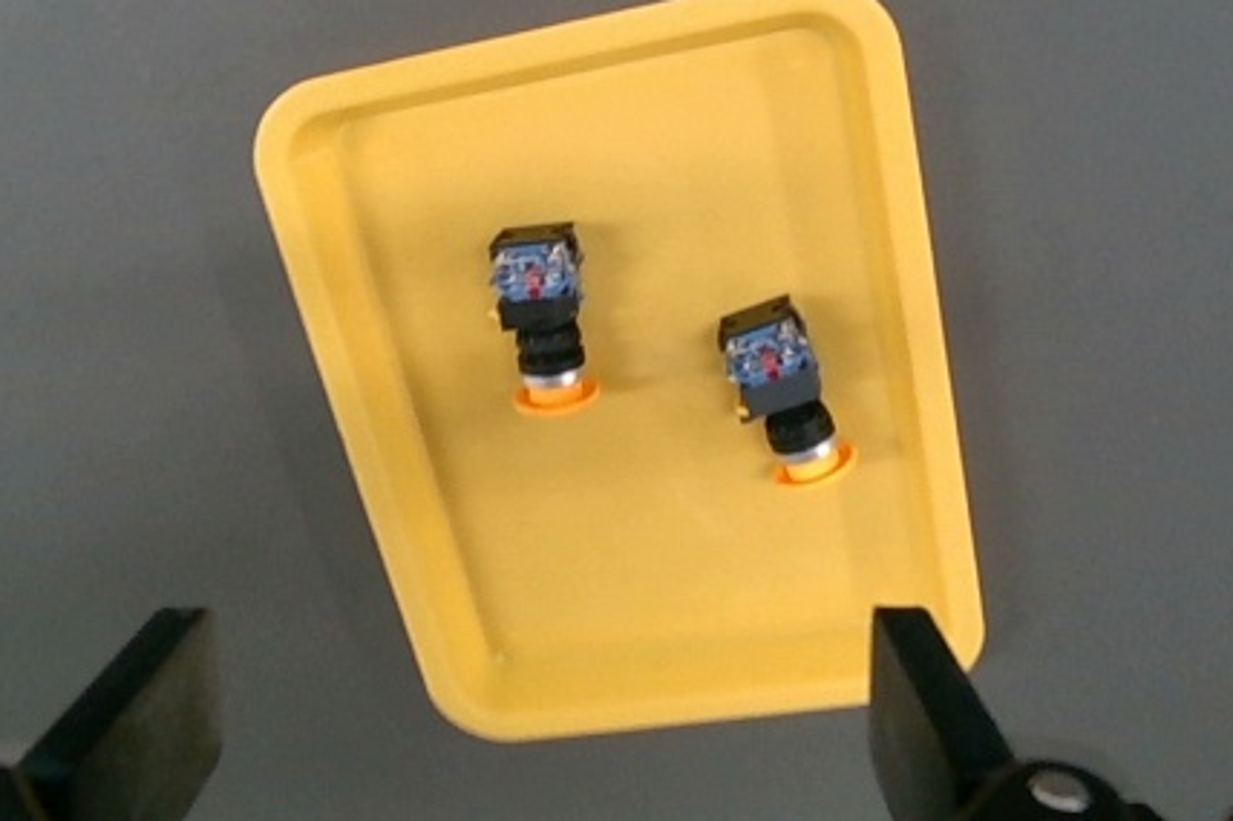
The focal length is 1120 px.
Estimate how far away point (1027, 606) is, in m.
0.526
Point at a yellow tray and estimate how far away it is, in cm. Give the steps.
Location: (603, 568)
Endpoints: (346, 440), (937, 315)
Size in pixels = √((937 - 346)² + (440 - 315)²) = 604 px
Actual size ≈ 26.4 cm
Distance = focal length × actual size / size in pixels = 1120 × 26.4 / 604 = 49.0 cm
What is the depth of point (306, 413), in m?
0.539
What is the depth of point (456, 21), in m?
0.469
